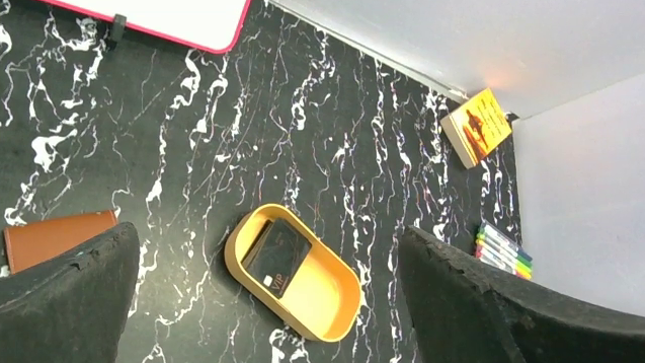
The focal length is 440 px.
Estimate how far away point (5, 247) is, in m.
0.423
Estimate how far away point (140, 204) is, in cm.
50.2
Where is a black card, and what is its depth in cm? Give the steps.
Location: (274, 258)
Edge pixels: (260, 282), (293, 228)
Size in pixels = sqrt((293 - 260)**2 + (282 - 228)**2) = 63 px
True size ~ 8.1 cm
Depth = focal length * true size / size in pixels = 440 * 8.1 / 63 = 56.6 cm
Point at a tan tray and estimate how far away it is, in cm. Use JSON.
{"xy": [316, 306], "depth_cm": 57.2}
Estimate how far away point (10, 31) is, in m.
0.483
